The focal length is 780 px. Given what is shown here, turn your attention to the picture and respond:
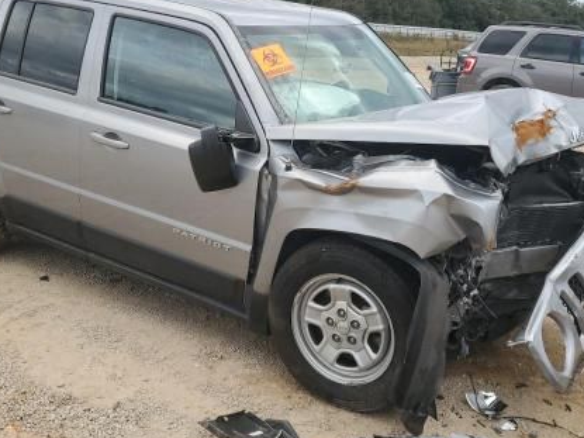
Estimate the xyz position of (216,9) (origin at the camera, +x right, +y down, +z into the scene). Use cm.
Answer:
(-41, -114, 420)

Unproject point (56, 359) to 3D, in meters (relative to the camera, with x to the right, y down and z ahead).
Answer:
(-1.23, 0.73, 4.13)

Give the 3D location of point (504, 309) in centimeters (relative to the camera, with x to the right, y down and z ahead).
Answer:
(102, 43, 377)

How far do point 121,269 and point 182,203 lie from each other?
2.31 ft

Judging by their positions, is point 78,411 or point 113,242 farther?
point 113,242

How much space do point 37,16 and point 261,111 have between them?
6.02 feet

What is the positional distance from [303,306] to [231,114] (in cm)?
101

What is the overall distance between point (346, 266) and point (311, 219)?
0.27 meters

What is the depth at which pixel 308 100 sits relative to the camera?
405 centimetres

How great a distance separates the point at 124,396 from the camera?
12.5ft

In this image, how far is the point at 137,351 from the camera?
4.26 m

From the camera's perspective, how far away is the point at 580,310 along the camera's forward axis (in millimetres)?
3357

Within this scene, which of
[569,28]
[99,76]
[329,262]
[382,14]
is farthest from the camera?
[569,28]

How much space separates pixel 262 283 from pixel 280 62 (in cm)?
115

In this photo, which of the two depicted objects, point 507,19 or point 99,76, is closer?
point 99,76

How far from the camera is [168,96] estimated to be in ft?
13.6

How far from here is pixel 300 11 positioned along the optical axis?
4747 millimetres

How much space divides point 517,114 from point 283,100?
1.16m

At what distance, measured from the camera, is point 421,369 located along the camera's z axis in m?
3.20

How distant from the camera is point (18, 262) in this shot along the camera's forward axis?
542 cm

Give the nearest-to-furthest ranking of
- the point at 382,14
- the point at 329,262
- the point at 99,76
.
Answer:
the point at 329,262 < the point at 99,76 < the point at 382,14

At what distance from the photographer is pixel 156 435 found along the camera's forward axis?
3.51 metres

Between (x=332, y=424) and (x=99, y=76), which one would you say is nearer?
(x=332, y=424)
